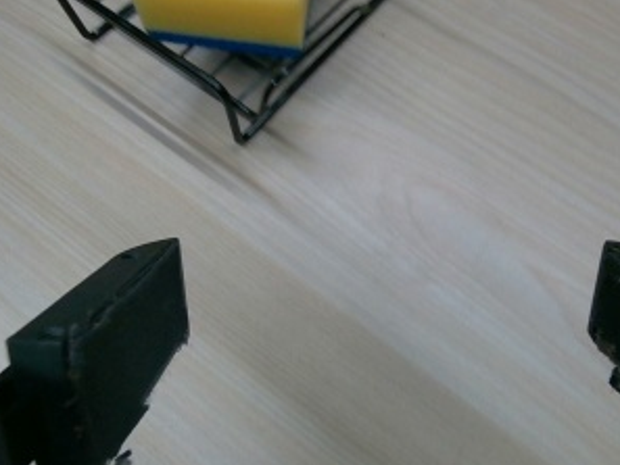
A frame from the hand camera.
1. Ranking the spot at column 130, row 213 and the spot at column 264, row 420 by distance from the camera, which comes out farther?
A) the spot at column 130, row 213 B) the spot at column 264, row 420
A)
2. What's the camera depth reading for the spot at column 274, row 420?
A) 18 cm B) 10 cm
A)
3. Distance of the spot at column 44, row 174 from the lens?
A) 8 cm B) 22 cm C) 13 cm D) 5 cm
B)
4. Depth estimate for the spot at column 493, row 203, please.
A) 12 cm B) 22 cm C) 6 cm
B)
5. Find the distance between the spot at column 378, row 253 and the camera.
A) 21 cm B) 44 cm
A)
